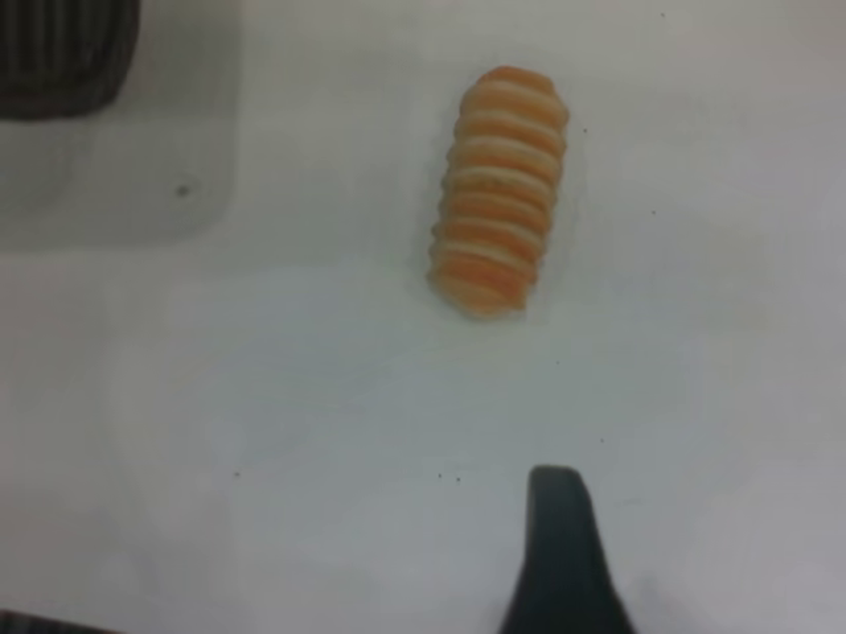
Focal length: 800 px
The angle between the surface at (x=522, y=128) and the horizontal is 10 degrees.
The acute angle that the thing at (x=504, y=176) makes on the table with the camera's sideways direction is 79 degrees.
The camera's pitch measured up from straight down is 19 degrees.
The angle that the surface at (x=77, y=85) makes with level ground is 75 degrees.
